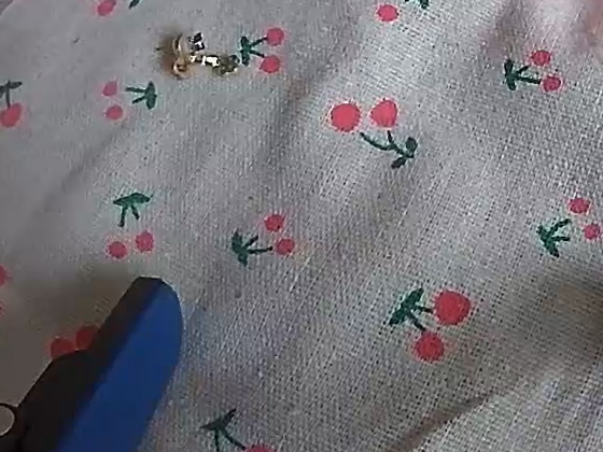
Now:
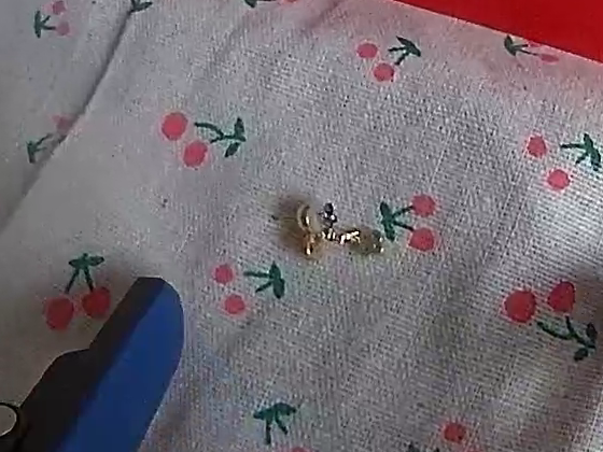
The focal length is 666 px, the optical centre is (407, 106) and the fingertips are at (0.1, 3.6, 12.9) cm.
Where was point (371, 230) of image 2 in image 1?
[230, 55]
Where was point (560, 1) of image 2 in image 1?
out of view
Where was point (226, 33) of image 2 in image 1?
out of view
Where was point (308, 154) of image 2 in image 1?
[192, 1]
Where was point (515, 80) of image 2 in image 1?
out of view
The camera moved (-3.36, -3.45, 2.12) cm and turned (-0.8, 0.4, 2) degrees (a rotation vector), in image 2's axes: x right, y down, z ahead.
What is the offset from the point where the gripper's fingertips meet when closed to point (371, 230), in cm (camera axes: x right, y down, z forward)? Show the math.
Match in image 1: (230, 55)
Lens distortion: small
Corrected for the turn = (230, 55) rotated by (0.8, -0.4, -2) degrees = (223, 52)
Disparity in y = 52 - 230 = -178 px
Pixels from centre = 52 - 106 = -54 px
Depth = (focal length * move down - pixels from centre * move ahead) / disparity = (666 * (-3.45) - (-54) * 2.12) / (-178) = (-2297.7 - (-114.48)) / (-178) = -2183.22 / (-178) = 12.3 cm
Right of the camera = (x - centre x) * depth / focal length = (371 - 407) * 12.3 / 666 = -0.7 cm
Down from the camera = (y - centre y) * depth / focal length = (230 - 106) * 12.3 / 666 = 2.3 cm
Offset = (right, down, depth) - fingertips = (-0.7, 2.3, 12.3) - (0.1, 3.6, 12.9) = (-0.8, -1.3, -0.6) cm
Between the fingers? maybe
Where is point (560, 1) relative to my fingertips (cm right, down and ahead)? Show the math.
Match in image 1: out of view, so can't triangulate
Estimated depth: about 12.3 cm
Right of the camera = (x - centre x) * depth / focal length = (560 - 407) * 12.3 / 666 = 2.8 cm
Down from the camera = (y - centre y) * depth / focal length = (1 - 106) * 12.3 / 666 = -1.9 cm
Offset = (right, down, depth) - fingertips = (2.8, -1.9, 12.3) - (0.1, 3.6, 12.9) = (2.7, -5.5, -0.6) cm
Between the fingers? no
